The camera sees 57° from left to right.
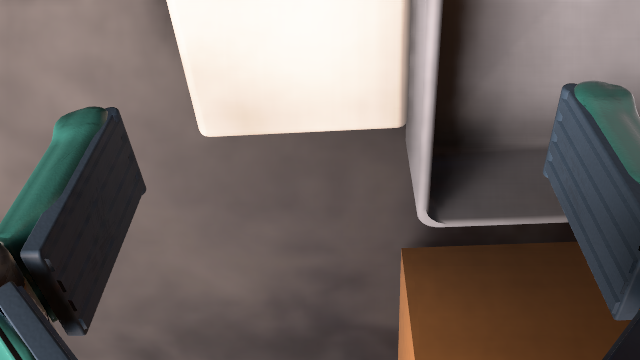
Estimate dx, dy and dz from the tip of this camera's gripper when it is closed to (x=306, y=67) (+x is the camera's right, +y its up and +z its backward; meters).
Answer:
(-0.008, 0.020, -0.017)

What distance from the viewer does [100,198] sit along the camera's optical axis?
0.392ft

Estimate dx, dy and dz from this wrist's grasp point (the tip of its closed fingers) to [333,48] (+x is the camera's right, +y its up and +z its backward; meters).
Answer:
(-0.001, 0.024, -0.013)

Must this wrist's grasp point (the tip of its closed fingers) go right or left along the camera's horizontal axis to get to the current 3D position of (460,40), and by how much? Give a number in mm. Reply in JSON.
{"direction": "right", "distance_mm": 33}

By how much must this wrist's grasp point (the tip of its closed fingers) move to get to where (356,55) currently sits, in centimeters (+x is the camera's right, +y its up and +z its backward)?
(0.5, 2.2, -1.5)

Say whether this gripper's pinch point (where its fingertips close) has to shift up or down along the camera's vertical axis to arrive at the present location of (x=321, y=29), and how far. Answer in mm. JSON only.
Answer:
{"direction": "up", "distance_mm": 28}

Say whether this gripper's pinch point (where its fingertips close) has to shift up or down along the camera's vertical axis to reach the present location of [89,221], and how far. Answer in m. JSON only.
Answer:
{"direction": "down", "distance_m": 0.018}

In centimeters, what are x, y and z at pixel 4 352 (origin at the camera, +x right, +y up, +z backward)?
(-4.7, -2.6, -8.8)

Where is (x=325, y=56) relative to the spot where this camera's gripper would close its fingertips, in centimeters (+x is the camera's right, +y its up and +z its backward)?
(-0.3, 2.2, -1.5)

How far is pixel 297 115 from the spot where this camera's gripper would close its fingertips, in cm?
3.0

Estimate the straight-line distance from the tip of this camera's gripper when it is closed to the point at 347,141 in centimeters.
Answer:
4.5

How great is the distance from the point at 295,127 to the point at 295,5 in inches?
1.42

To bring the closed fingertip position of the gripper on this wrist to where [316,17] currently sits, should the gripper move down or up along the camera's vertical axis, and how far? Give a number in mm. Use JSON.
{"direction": "up", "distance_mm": 30}

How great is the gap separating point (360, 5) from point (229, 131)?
5.2 cm

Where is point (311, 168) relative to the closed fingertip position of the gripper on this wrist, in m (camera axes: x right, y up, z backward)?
(-0.007, -0.006, -0.052)

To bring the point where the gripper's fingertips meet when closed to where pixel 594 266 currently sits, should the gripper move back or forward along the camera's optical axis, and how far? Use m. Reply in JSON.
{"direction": "back", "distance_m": 0.023}

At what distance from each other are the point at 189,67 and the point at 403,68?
56 millimetres

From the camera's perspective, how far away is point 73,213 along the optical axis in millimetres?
108

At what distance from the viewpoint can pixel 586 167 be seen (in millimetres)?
115

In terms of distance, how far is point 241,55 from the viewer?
5.95 inches
